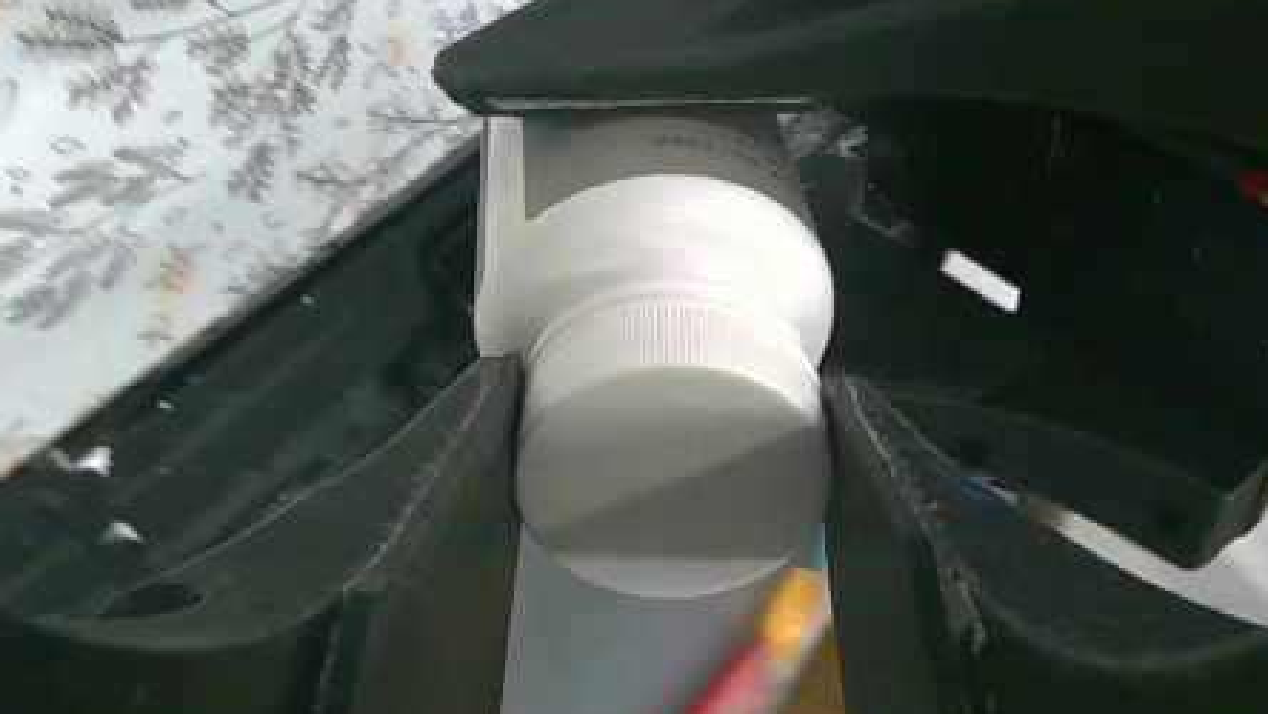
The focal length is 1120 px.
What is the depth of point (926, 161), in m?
0.202
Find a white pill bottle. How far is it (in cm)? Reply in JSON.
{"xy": [655, 264], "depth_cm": 13.8}
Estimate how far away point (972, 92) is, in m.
0.146
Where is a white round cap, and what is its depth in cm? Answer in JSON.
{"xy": [672, 446], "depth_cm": 12.9}
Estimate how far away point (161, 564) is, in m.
0.330
